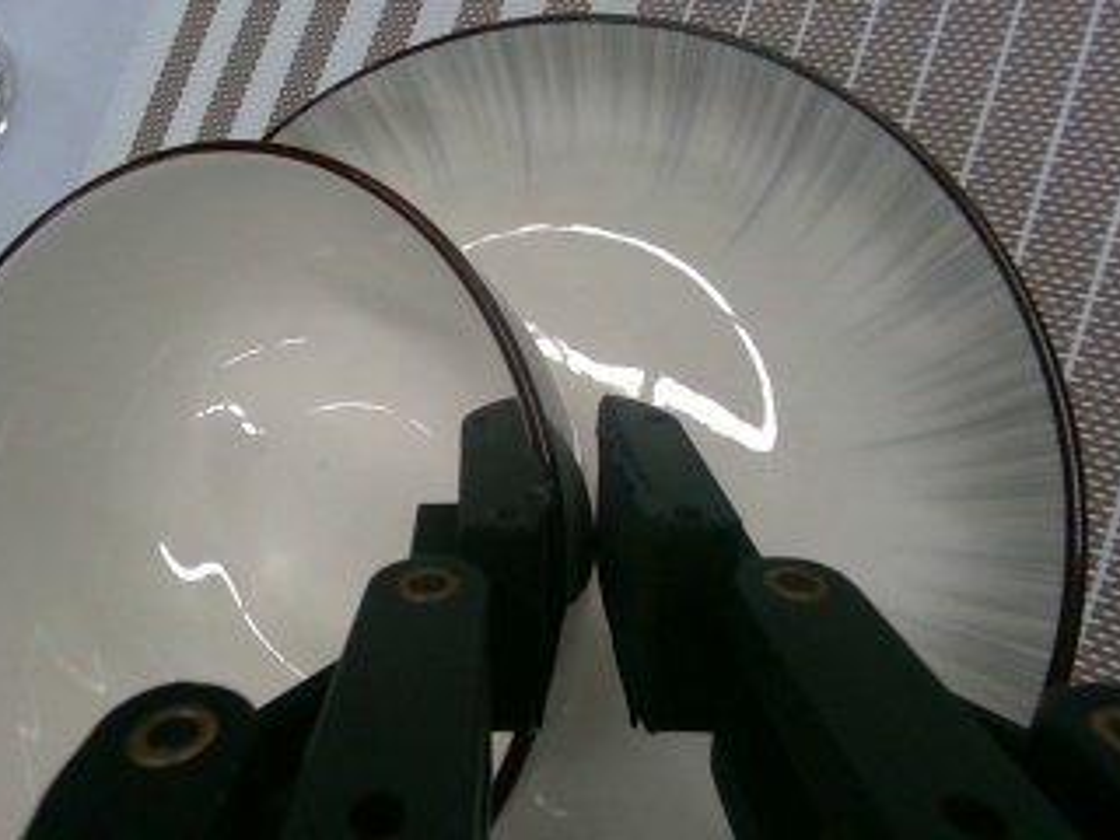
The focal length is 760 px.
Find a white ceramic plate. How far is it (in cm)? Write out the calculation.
Position in the image: (740, 257)
Opposite edges: (386, 63), (1079, 506)
Size in pixels = √((1079 − 386)² + (506 − 63)²) = 822 px
True size ≈ 14.4 cm
Distance from the camera = focal length × true size ÷ size in pixels = 760 × 14.4 ÷ 822 = 13.3 cm
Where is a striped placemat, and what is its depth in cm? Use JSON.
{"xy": [1065, 96], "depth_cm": 14.1}
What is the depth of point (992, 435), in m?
0.116
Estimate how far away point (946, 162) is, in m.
0.146
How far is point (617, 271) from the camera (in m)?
0.158
